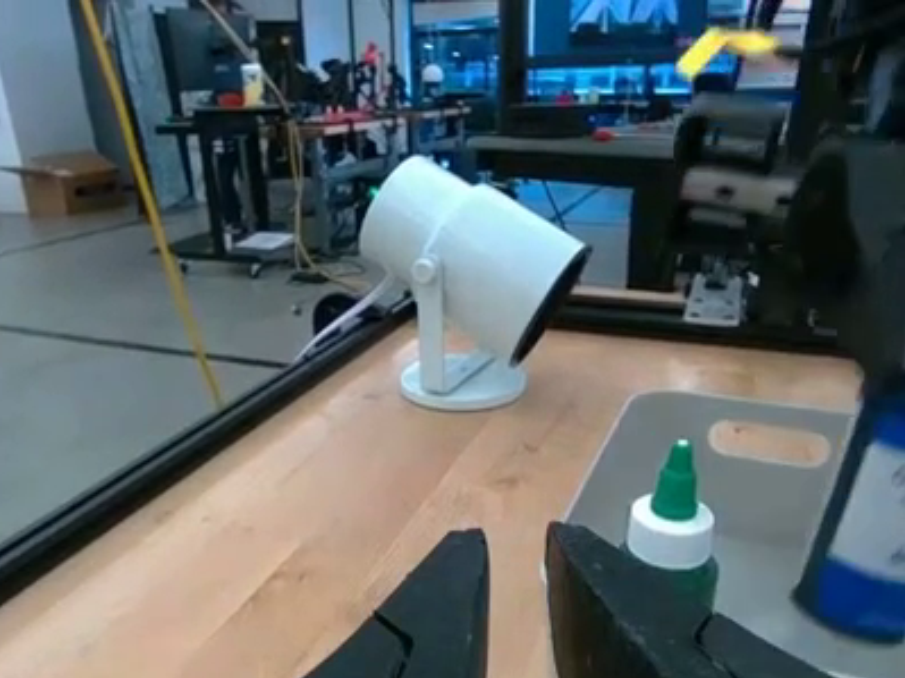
Question: How far do the fingertips need to slide left or right to match up with the pale grey tray located at 779,465? Use centimeters. Roughly is fine. Answer in a sentence.
Answer: In the left-right direction, the pale grey tray located at 779,465 is displaced from the claw by 16 centimeters right.

Question: Please estimate how far the green-tipped bottle located at 674,534 lies ahead of the gripper tips along its pointing axis. Use centimeters. Roughly is fine. Answer in a sentence.
Answer: The fingertips would come level with the green-tipped bottle located at 674,534 after a forward move of 11 centimeters.

Question: How far do I shift left or right to line up with the green-tipped bottle located at 674,534? Use centimeters. Roughly is fine. Answer in a sentence.
Answer: Measured sideways from the fingers, the position of the green-tipped bottle located at 674,534 is 6 centimeters right.

Question: Which way to the blue food coloring bottle located at 897,488 from the tool tip, left or right? Answer in a sentence.
Answer: For alignment with the blue food coloring bottle located at 897,488, the direction of travel is right.

Question: How far ahead, along the approach direction, is the pale grey tray located at 779,465 from the gripper fingers? Use centimeters. Roughly is fine. Answer in a sentence.
Answer: The remaining forward travel before the fingers are even with the pale grey tray located at 779,465 is 25 centimeters.

Question: How much more must the gripper move forward for its fingers to be level with the blue food coloring bottle located at 897,488? Use centimeters. Roughly is fine. Answer in a sentence.
Answer: Measured along the approach axis, the fingertips are short of the blue food coloring bottle located at 897,488 by 9 centimeters.

